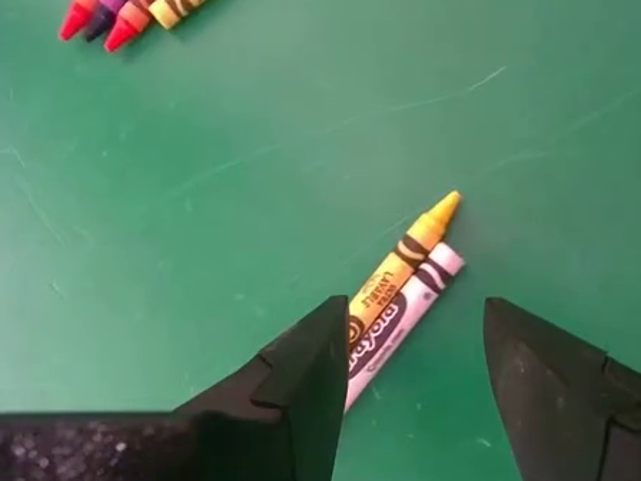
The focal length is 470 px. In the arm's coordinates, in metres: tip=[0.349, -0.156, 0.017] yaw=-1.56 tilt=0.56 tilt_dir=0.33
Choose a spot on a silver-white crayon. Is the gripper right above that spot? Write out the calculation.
Silver-white crayon: at (398, 329)
Going straight down, the gripper lands at: (424, 317)
Error right in the image ~ -0.007 m
Error up in the image ~ -0.003 m
Image right, in the arm's axes = (cos(yaw), sin(yaw)) = (cos(-1.56), sin(-1.56)) = (0.011, -1.000)
Image up, in the arm's axes = (-sin(yaw), cos(yaw)) = (1.000, 0.011)
Move = error right * image right + error up * image up = -0.007 * (0.011, -1.000) + (-0.003) * (1.000, 0.011) = (-0.003, 0.007) m
New position = tip + move = (0.349, -0.156) + (-0.003, 0.007) = (0.346, -0.149) m
Distance to move = sqrt((-0.003)**2 + 0.007**2) = 0.008 m
Lined up (within 0.02 m)? 0.008 < 0.02, so yes
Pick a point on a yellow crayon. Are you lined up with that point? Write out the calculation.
Yellow crayon: at (405, 254)
Going straight down, the gripper lands at: (424, 317)
Error right in the image ~ -0.005 m
Error up in the image ~ 0.017 m
Image right, in the arm's axes = (cos(yaw), sin(yaw)) = (cos(-1.56), sin(-1.56)) = (0.011, -1.000)
Image up, in the arm's axes = (-sin(yaw), cos(yaw)) = (1.000, 0.011)
Move = error right * image right + error up * image up = -0.005 * (0.011, -1.000) + 0.017 * (1.000, 0.011) = (0.017, 0.005) m
New position = tip + move = (0.349, -0.156) + (0.017, 0.005) = (0.366, -0.151) m
Distance to move = sqrt(0.017**2 + 0.005**2) = 0.018 m
Lined up (within 0.02 m)? 0.018 < 0.02, so yes
